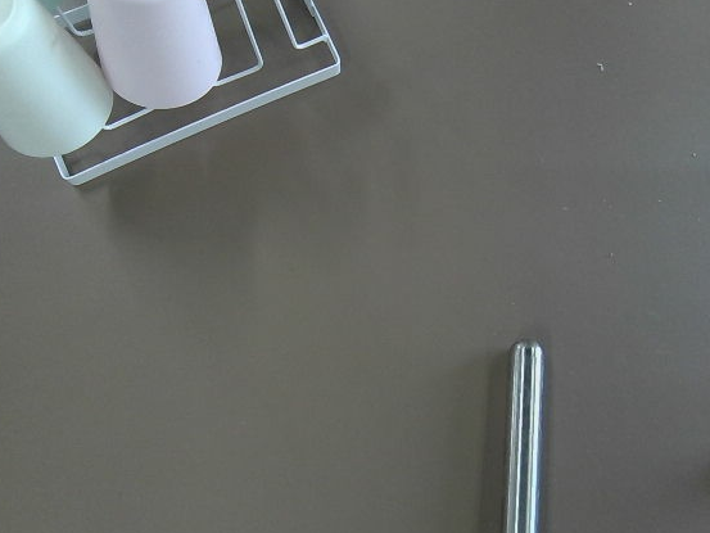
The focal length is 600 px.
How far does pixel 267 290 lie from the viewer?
445 mm

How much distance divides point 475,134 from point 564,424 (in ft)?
0.750

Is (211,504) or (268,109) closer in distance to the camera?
(211,504)

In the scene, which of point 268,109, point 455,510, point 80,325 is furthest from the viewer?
point 268,109

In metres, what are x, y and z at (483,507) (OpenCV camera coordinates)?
(0.090, 0.169, 0.414)

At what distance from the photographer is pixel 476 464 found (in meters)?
0.419

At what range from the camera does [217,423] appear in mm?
427

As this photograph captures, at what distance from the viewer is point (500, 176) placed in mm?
460

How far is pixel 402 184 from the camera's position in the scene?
0.460m

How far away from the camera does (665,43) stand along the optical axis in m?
0.481

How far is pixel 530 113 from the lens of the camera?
470 mm

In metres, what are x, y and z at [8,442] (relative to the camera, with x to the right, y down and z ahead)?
(-0.245, 0.125, 0.426)

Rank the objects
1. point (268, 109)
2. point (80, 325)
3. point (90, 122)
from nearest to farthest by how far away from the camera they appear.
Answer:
point (90, 122), point (80, 325), point (268, 109)

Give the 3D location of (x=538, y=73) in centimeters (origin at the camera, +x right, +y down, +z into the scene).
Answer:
(14.7, -15.4, 47.6)

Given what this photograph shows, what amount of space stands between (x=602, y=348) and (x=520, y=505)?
0.128 metres

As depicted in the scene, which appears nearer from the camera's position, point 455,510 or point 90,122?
point 90,122

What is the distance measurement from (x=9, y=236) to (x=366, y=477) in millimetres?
319

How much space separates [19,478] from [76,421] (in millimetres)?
53

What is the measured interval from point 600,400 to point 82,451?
14.63 inches

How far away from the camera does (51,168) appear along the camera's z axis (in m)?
0.465

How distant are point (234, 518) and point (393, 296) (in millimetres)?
192

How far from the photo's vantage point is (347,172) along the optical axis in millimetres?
462

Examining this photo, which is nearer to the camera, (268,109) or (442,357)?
(442,357)
